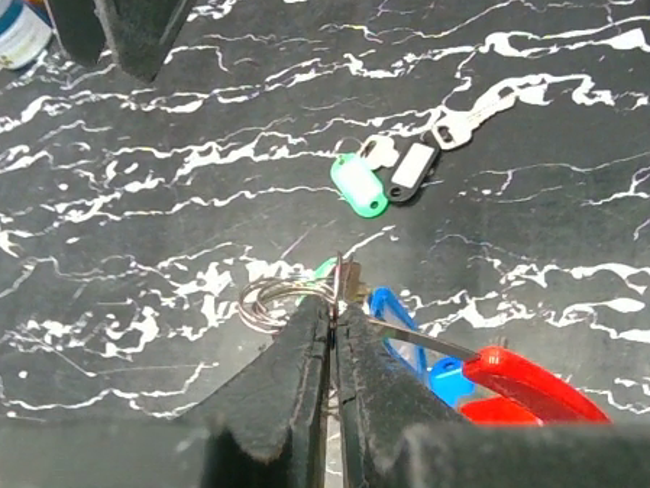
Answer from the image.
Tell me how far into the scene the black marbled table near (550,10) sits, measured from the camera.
38.7 centimeters

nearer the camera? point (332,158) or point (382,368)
Point (382,368)

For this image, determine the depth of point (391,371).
9.5 centimeters

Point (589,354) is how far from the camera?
28.8 centimeters

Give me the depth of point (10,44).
60.2 centimeters

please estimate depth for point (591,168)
32.9 centimeters

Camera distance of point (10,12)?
58.9 centimeters

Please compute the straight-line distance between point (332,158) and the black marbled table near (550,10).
16.7 centimeters

